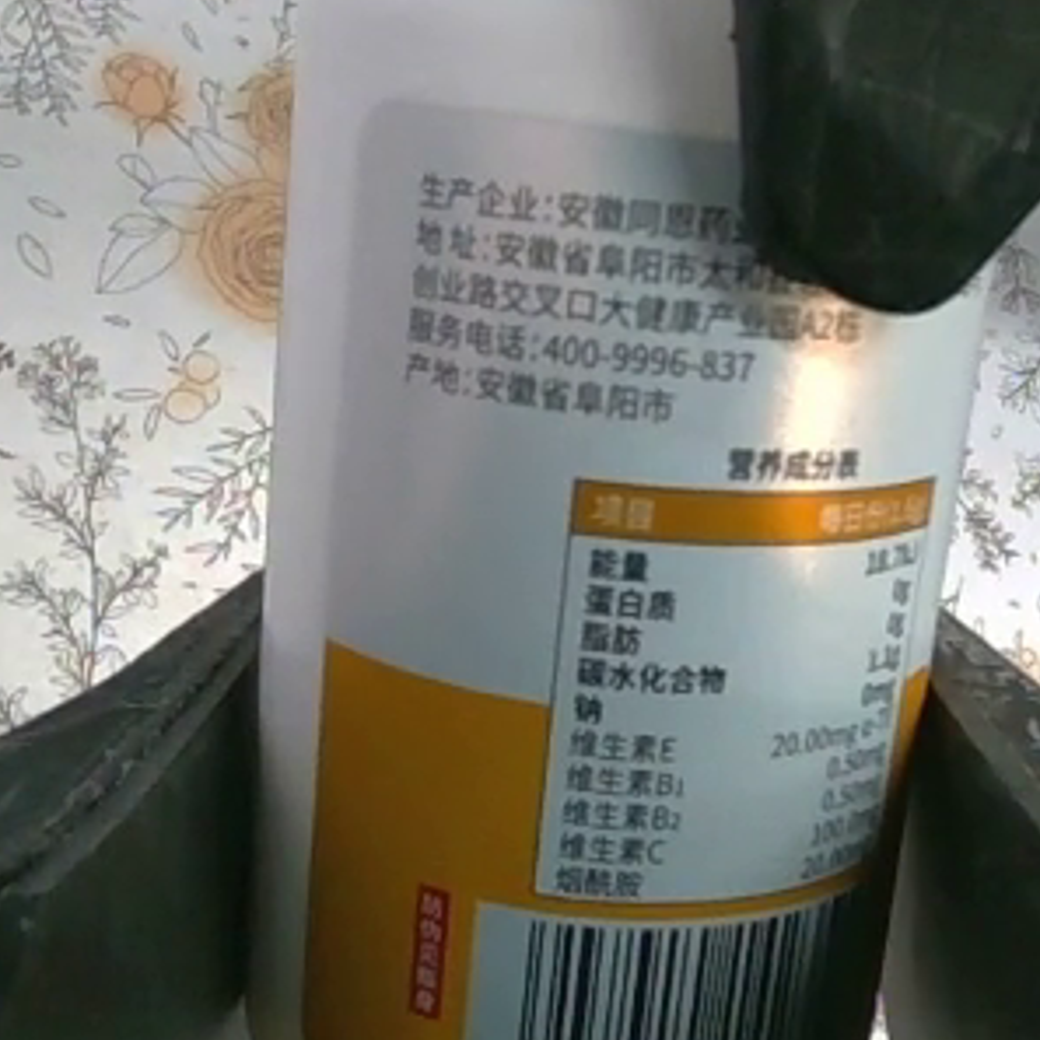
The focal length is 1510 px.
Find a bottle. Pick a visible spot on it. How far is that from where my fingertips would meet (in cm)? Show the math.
Where the fingertips would meet: at (576, 605), depth ≈ 14.9 cm
Bottle: at (618, 449), depth ≈ 8.9 cm
Forward = object depth − fingertip depth = 8.9 − 14.9 = -6.0 cm
Right of the fingertips ≈ 0.3 cm
Down from the fingertips ≈ -1.7 cm
Total distance = √(forward² + right² + down²) = √((-6.0)² + 0.3² + (-1.7)²) = 6.2 cm
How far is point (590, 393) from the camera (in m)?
0.09
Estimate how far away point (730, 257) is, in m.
0.09
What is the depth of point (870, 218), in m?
0.08
